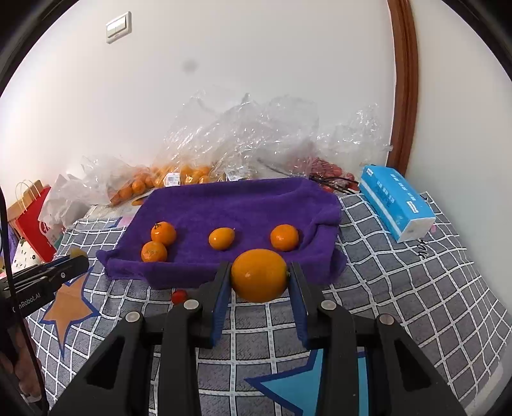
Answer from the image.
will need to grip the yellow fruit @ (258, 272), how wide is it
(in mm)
~31 millimeters
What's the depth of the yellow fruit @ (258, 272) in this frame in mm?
~104 millimeters
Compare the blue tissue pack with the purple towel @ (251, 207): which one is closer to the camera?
the blue tissue pack
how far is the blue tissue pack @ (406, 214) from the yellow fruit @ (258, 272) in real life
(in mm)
~267 millimeters
